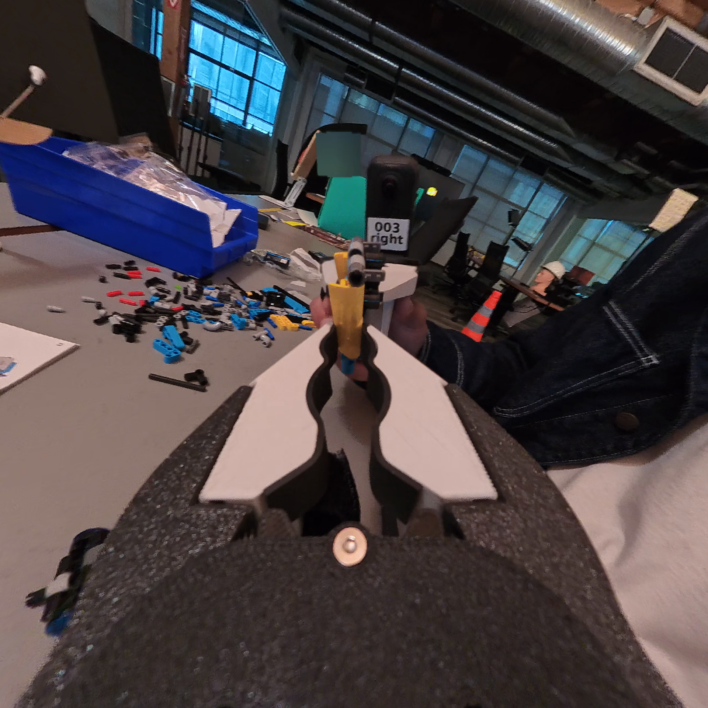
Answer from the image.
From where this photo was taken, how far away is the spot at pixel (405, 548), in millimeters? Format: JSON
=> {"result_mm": 51}
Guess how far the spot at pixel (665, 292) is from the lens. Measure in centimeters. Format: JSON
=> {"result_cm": 26.0}
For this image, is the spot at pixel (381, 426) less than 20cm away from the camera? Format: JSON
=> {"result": true}
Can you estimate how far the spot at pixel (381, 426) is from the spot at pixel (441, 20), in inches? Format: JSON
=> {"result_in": 202.9}
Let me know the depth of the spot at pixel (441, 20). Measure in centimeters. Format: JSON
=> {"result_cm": 339.1}
